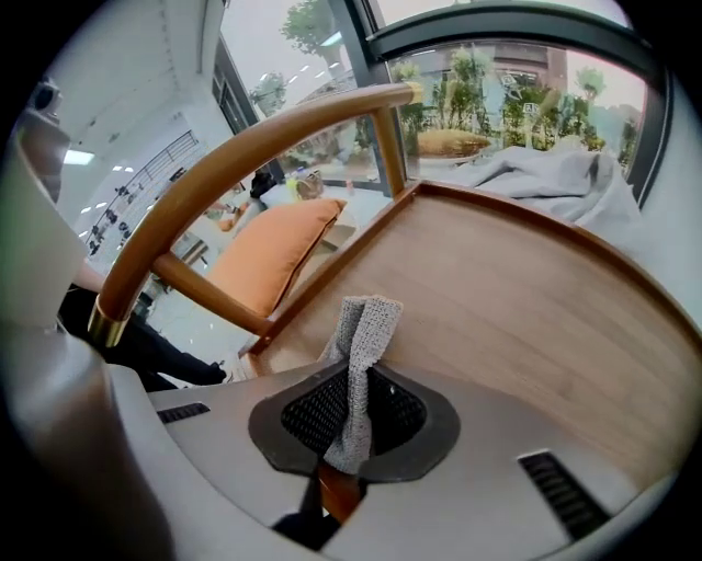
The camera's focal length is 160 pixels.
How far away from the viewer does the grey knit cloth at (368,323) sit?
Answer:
0.097 meters
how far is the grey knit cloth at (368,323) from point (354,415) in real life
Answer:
0.062 meters
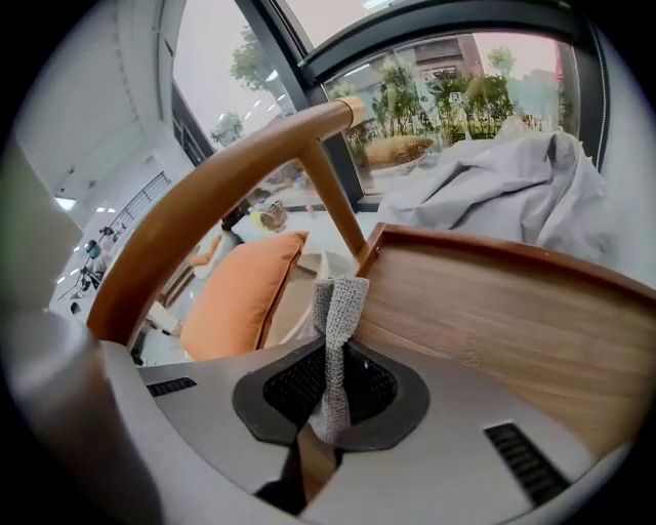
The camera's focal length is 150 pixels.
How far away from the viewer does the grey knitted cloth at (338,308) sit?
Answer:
0.099 meters
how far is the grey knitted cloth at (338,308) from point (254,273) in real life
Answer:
0.414 meters
